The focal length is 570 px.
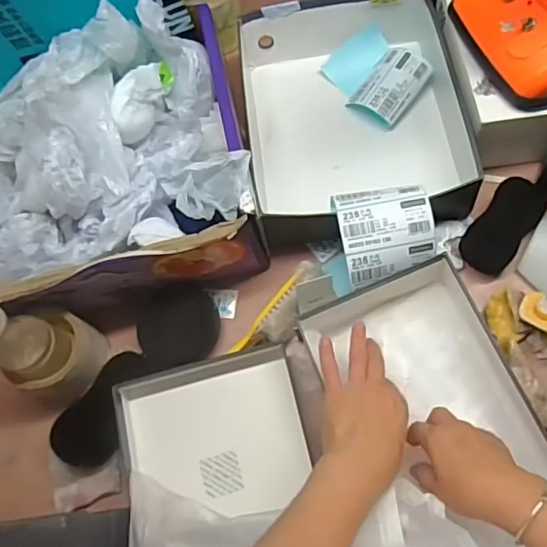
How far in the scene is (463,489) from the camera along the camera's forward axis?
470 mm

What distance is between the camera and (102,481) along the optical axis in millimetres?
649

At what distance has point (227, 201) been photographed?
58.4 cm

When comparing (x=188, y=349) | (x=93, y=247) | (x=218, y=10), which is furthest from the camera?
(x=218, y=10)

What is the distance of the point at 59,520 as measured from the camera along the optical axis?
1.496ft

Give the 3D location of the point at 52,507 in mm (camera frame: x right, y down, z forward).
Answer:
(-231, 245, 651)

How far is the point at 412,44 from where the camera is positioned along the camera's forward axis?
2.571ft

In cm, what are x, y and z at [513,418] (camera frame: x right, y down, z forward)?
(24.5, 14.5, 56.4)

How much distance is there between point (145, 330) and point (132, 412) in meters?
0.09

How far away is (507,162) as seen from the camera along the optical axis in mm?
702

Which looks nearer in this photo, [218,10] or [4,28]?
[4,28]

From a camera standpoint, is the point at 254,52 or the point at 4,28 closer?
the point at 4,28

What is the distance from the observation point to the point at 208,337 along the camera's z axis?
2.223 ft

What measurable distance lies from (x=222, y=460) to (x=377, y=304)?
0.771ft

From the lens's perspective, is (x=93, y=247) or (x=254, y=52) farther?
(x=254, y=52)

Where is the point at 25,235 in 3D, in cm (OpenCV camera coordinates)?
(-25.8, -4.3, 62.6)

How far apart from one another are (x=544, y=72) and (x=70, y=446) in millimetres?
652

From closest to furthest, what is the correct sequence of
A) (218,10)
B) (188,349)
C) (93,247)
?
(93,247) → (188,349) → (218,10)

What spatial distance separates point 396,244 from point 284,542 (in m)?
0.32

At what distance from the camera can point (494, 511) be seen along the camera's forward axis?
447mm

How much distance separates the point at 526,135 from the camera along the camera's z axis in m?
0.68

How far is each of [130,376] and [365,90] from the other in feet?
1.51

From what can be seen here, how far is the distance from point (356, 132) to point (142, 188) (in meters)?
0.30
